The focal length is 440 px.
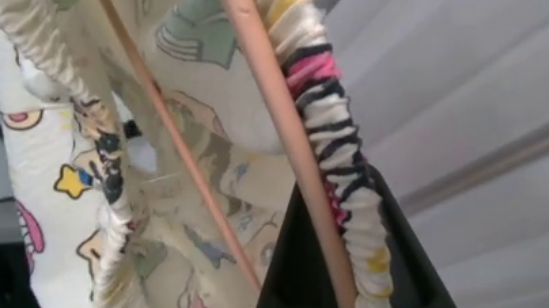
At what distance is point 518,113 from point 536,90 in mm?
54

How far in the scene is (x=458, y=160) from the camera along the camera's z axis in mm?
944

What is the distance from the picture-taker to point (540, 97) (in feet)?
2.549

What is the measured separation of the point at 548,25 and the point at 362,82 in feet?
1.454

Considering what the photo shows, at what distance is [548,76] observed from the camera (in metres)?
0.757

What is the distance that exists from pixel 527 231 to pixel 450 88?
0.329m

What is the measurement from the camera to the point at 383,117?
1076 mm

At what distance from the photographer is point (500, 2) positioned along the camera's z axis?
79.7 cm

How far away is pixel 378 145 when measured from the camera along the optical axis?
1.113 metres

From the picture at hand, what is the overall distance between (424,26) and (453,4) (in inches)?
3.03

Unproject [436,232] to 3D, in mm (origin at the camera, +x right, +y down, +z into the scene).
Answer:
(387, 187, 1019)

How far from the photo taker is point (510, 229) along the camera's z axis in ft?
2.840

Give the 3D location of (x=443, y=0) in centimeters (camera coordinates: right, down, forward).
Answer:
(34.3, -31.1, 89.0)

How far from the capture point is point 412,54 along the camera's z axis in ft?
3.182

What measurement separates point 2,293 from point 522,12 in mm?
1018

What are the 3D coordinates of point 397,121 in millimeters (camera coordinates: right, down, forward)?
(295, -78, 1048)

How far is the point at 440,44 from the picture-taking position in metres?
0.910

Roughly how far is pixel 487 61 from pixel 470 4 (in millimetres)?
114
